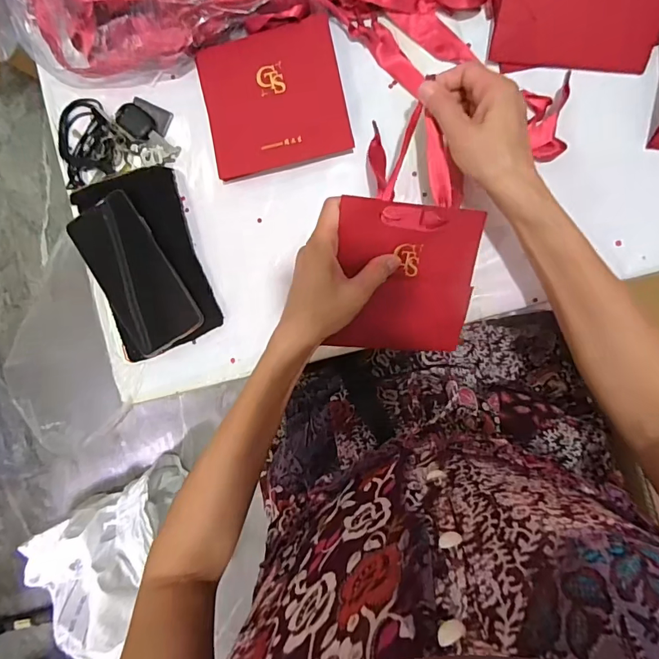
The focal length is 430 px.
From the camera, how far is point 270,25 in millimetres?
403

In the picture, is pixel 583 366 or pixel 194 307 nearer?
pixel 583 366

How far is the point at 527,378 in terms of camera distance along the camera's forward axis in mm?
520

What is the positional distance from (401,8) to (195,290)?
0.353 m

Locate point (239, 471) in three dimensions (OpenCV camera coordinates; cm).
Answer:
(-7.5, 11.2, 36.6)

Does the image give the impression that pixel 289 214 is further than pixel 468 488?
Yes

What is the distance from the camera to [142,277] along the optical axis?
447 millimetres

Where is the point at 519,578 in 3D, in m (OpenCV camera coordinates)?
(0.088, 0.114, 0.227)

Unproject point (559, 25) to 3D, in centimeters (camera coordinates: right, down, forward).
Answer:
(21.5, -28.7, 38.7)

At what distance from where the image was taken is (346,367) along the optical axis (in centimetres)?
55.6

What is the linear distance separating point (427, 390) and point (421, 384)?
18 mm

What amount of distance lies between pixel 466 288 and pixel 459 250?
36 mm

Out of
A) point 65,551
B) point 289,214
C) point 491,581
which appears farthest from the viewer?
point 65,551

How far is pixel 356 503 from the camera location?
0.310 metres

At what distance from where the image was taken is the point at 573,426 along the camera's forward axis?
0.456m

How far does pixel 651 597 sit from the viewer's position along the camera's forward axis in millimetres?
208

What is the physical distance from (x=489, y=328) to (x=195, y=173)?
1.256 ft

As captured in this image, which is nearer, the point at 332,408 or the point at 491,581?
the point at 491,581

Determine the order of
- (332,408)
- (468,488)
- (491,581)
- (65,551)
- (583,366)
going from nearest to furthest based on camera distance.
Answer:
(491,581)
(468,488)
(583,366)
(332,408)
(65,551)

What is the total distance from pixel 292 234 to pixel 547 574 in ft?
1.103

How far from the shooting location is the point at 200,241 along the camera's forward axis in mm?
457

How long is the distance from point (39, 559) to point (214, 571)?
4.008 ft

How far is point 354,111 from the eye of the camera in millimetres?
420
